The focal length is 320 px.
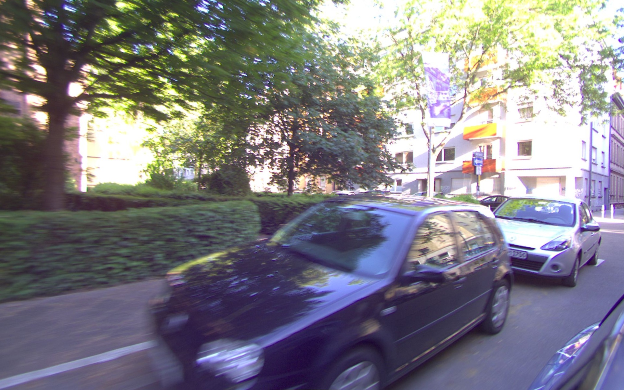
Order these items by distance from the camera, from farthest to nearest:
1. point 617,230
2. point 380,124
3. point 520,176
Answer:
point 520,176, point 617,230, point 380,124

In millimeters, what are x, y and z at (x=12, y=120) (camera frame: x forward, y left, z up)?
(7887, 7221, 1673)

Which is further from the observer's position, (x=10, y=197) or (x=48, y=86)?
(x=10, y=197)

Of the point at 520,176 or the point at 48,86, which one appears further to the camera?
the point at 520,176

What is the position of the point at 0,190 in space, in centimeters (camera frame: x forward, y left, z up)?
(884, 842, 1)

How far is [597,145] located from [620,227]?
18.2 m

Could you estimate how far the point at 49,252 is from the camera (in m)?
3.85

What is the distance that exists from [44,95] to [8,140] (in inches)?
110

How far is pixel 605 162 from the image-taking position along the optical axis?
30953mm

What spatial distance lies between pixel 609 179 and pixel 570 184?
45.6 feet

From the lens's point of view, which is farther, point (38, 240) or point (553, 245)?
point (553, 245)

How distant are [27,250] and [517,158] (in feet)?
95.4

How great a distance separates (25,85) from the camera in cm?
539

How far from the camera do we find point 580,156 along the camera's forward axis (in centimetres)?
2318

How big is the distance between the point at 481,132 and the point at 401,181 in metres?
11.7

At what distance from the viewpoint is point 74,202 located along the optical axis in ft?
38.2

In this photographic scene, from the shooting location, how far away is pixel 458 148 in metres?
28.6

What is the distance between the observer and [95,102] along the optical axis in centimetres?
736

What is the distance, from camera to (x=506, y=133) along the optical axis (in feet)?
84.2

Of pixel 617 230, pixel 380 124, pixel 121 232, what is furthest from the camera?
pixel 617 230

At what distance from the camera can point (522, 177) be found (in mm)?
24997

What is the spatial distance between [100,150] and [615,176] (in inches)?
2381

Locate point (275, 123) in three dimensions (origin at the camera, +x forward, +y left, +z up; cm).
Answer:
(1497, 150, 303)
